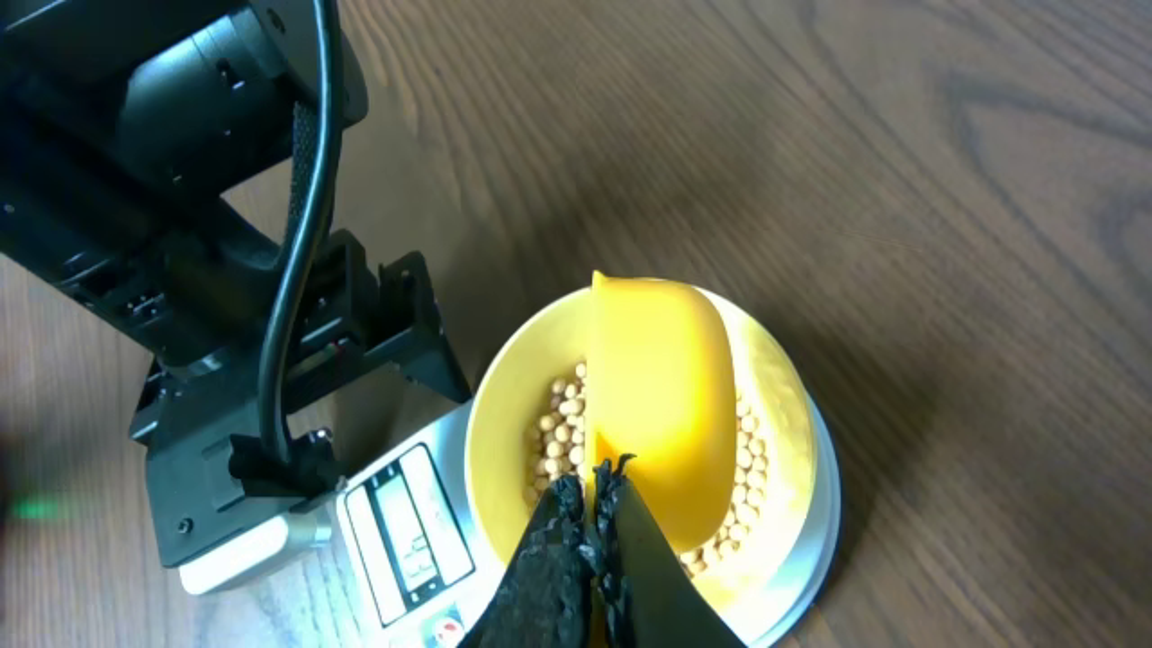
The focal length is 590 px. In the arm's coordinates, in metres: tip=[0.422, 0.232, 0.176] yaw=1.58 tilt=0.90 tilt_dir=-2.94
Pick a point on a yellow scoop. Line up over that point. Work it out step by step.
Yellow scoop: pixel (661, 384)
Going straight down, the gripper lands at: (672, 577)
Offset right in the picture ≈ 0.015 m
Offset up in the picture ≈ 0.026 m
Picture right, in the arm's axes = (cos(yaw), sin(yaw)) = (cos(1.58), sin(1.58)) = (-0.009, 1.000)
Picture up, in the arm's axes = (-sin(yaw), cos(yaw)) = (-1.000, -0.009)
Move = offset right × picture right + offset up × picture up = 0.015 × (-0.009, 1.000) + 0.026 × (-1.000, -0.009) = (-0.026, 0.015) m
Goal = tip + move = (0.422, 0.232) + (-0.026, 0.015) = (0.396, 0.247) m
Length of the move = √((-0.026)² + 0.015²) = 0.030 m
Lined up to begin with (within 0.02 m)? 0.030 ≥ 0.02, so no
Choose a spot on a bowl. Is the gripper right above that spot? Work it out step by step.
Bowl: pixel (537, 357)
Going straight down, the gripper lands at: (672, 577)
Offset right in the picture ≈ -0.041 m
Offset up in the picture ≈ 0.078 m
Picture right, in the arm's axes = (cos(yaw), sin(yaw)) = (cos(1.58), sin(1.58)) = (-0.009, 1.000)
Picture up, in the arm's axes = (-sin(yaw), cos(yaw)) = (-1.000, -0.009)
Move = offset right × picture right + offset up × picture up = -0.041 × (-0.009, 1.000) + 0.078 × (-1.000, -0.009) = (-0.078, -0.042) m
Goal = tip + move = (0.422, 0.232) + (-0.078, -0.042) = (0.344, 0.190) m
Length of the move = √((-0.078)² + (-0.042)²) = 0.089 m
Lined up (within 0.02 m)? 0.089 ≥ 0.02, so no
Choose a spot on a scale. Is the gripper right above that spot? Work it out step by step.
Scale: pixel (425, 566)
Going straight down, the gripper lands at: (672, 577)
Offset right in the picture ≈ -0.111 m
Offset up in the picture ≈ 0.004 m
Picture right, in the arm's axes = (cos(yaw), sin(yaw)) = (cos(1.58), sin(1.58)) = (-0.009, 1.000)
Picture up, in the arm's axes = (-sin(yaw), cos(yaw)) = (-1.000, -0.009)
Move = offset right × picture right + offset up × picture up = -0.111 × (-0.009, 1.000) + 0.004 × (-1.000, -0.009) = (-0.003, -0.111) m
Goal = tip + move = (0.422, 0.232) + (-0.003, -0.111) = (0.419, 0.121) m
Length of the move = √((-0.003)² + (-0.111)²) = 0.111 m
Lined up (within 0.02 m)? 0.111 ≥ 0.02, so no
